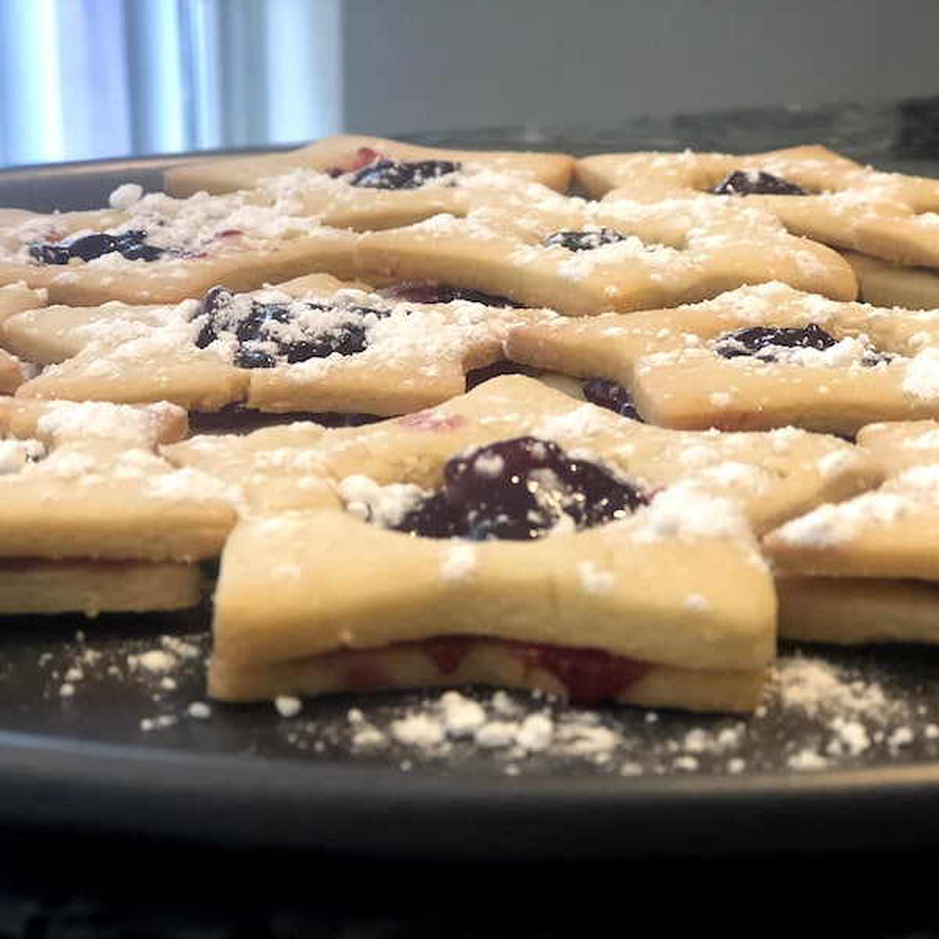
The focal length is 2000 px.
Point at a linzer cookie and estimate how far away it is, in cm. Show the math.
Pixel: (537, 413)
Endpoints: (161, 451), (875, 464)
Size in pixels = √((875 - 161)² + (464 - 451)²) = 714 px
Real size ≈ 7.5 cm
Distance = focal length · real size / size in pixels = 2000 · 7.5 / 714 = 21.0 cm
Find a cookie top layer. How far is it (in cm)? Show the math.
Pixel: (263, 351)
Endpoints: (10, 346), (545, 313)
Size in pixels = √((545 - 10)² + (346 - 313)²) = 536 px
Real size ≈ 6.6 cm
Distance = focal length · real size / size in pixels = 2000 · 6.6 / 536 = 24.6 cm
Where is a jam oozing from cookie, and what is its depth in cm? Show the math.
Pixel: (518, 493)
Endpoints: (406, 512), (637, 487)
Size in pixels = √((637 - 406)² + (512 - 487)²) = 232 px
Real size ≈ 2.3 cm
Distance = focal length · real size / size in pixels = 2000 · 2.3 / 232 = 19.8 cm
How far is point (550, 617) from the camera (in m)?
0.184
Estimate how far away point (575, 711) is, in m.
0.184
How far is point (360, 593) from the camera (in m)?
0.184
